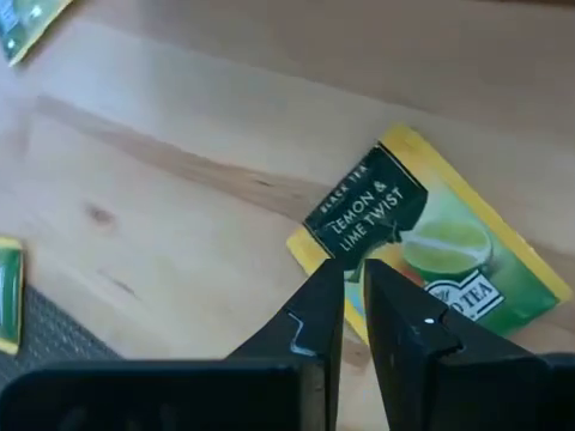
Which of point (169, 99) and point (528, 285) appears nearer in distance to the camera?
point (528, 285)

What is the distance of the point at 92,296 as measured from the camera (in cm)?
21.3

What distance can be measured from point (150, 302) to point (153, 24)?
13.3cm

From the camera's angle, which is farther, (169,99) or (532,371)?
(169,99)

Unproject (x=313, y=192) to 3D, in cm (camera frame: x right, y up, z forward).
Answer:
(1.0, 0.9, 15.3)

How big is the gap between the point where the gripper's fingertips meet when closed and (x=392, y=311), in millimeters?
30

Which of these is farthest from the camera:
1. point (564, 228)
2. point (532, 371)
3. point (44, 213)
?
point (44, 213)

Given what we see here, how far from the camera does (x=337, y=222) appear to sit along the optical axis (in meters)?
0.147

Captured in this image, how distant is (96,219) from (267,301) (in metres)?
0.107

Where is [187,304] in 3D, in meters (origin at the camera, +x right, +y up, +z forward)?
(-0.045, -0.041, 0.183)

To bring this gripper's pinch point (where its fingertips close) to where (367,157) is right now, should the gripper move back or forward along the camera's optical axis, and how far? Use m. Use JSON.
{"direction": "forward", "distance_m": 0.033}

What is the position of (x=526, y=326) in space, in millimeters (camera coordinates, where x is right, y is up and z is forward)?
(77, -36, 119)

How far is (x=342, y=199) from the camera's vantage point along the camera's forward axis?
14.6cm

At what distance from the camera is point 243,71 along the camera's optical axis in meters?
0.167

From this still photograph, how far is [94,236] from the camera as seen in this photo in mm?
212

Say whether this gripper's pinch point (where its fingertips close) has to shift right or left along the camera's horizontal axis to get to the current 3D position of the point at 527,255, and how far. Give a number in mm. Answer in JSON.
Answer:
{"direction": "right", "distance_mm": 56}

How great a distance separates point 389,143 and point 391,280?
6.4 centimetres

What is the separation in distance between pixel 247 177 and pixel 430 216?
0.253ft

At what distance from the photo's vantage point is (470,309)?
124 millimetres

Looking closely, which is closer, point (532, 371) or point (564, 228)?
point (532, 371)

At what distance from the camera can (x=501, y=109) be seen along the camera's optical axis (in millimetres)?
121

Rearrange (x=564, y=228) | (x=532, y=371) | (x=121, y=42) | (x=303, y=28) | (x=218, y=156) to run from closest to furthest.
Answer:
(x=532, y=371)
(x=564, y=228)
(x=303, y=28)
(x=218, y=156)
(x=121, y=42)

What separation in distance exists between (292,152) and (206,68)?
59 millimetres

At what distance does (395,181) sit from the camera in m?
0.136

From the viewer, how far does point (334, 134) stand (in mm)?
148

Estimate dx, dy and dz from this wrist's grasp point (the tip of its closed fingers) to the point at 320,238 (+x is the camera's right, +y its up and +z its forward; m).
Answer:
(-0.007, 0.008, 0.043)
